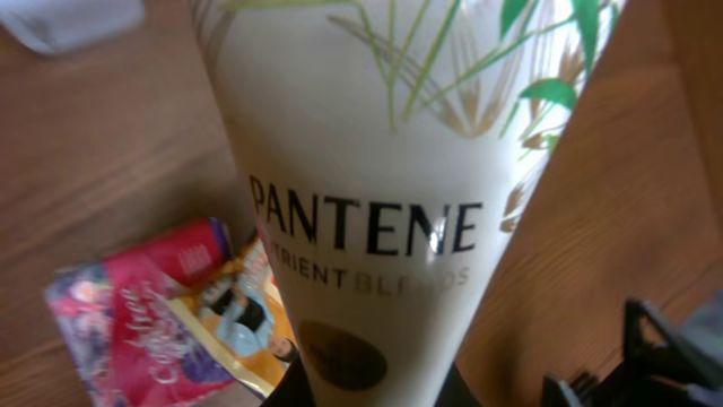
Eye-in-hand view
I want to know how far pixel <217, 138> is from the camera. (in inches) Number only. 13.8
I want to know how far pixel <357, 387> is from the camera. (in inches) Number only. 2.9
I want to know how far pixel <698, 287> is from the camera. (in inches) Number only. 26.7
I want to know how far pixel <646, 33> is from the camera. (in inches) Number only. 24.8
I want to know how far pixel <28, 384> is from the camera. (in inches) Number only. 11.5
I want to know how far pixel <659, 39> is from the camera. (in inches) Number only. 25.3
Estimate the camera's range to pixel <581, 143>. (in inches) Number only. 21.9
